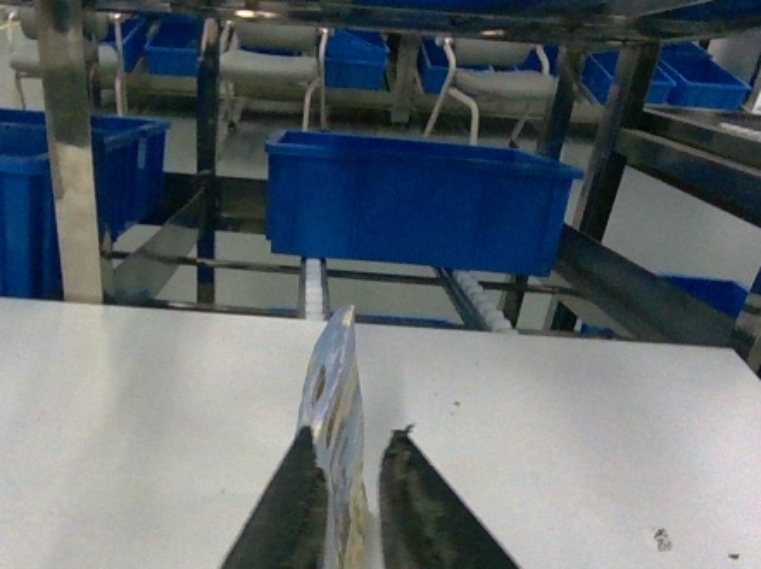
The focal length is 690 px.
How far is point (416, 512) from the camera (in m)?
0.08
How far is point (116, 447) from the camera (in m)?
0.50
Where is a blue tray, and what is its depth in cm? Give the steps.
Pixel: (351, 197)
Edge pixels: (269, 190), (563, 214)
Size in the image = sqrt((563 - 269)^2 + (214 - 190)^2) = 295 px
True size ≈ 44.5 cm
Depth = focal length * true size / size in the image = 690 * 44.5 / 295 = 104.1 cm
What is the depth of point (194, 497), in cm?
45.9
